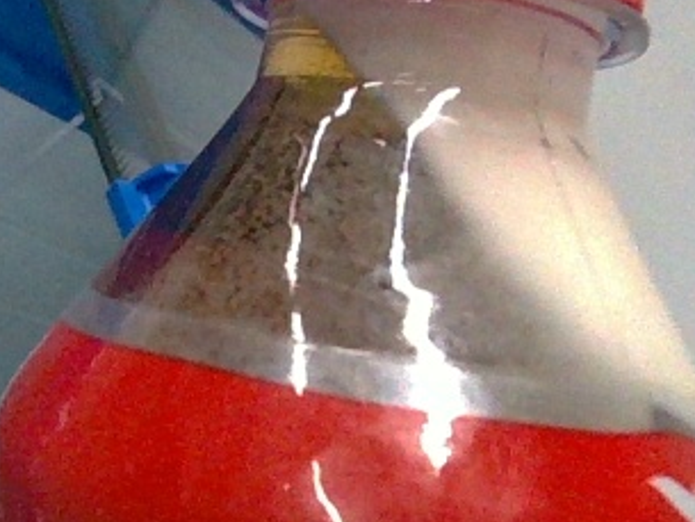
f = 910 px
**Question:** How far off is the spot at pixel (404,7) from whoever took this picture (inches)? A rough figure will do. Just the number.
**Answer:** 3

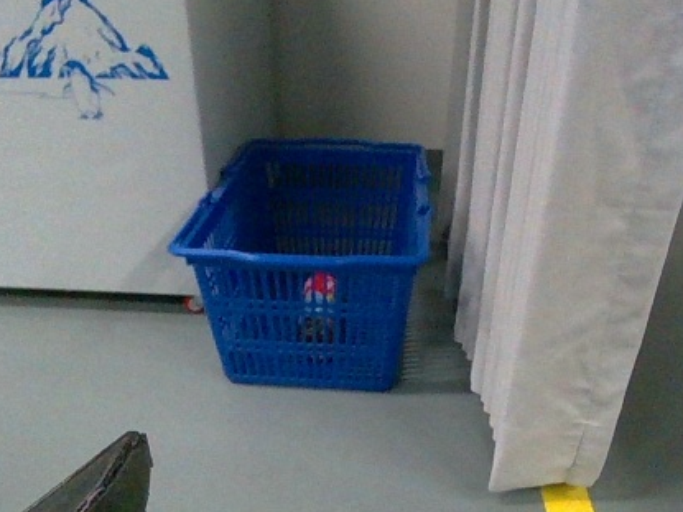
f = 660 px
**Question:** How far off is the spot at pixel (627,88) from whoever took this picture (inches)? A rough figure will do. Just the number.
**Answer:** 21

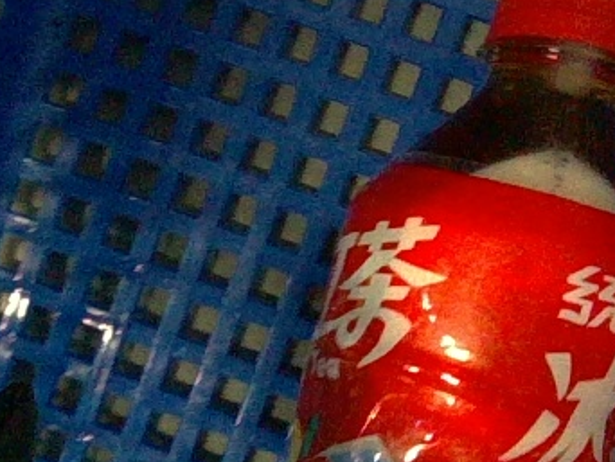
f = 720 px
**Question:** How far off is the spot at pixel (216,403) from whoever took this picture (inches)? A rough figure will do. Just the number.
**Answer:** 7

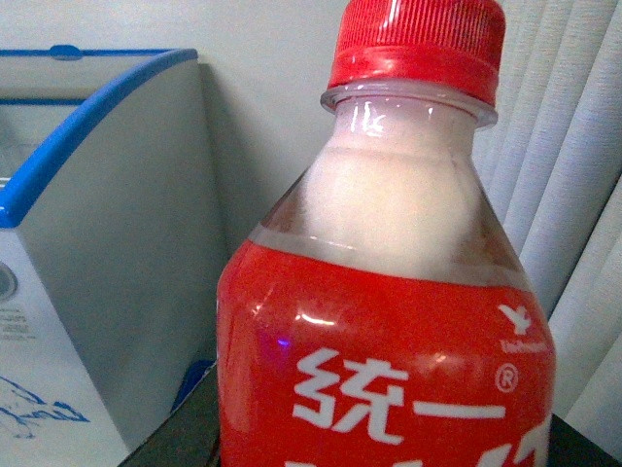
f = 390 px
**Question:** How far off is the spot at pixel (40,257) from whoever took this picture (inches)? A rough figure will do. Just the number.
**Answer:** 14

